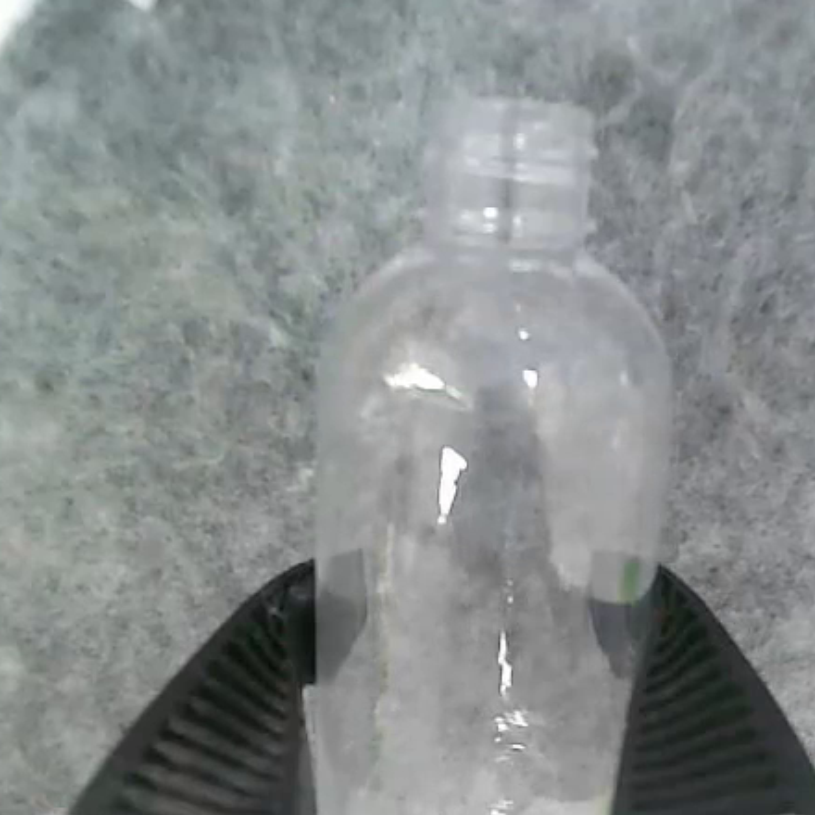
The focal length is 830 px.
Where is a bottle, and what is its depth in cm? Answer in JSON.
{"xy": [495, 384], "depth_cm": 12.0}
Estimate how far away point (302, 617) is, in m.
0.12
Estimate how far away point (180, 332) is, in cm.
12.2
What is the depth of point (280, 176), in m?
0.12
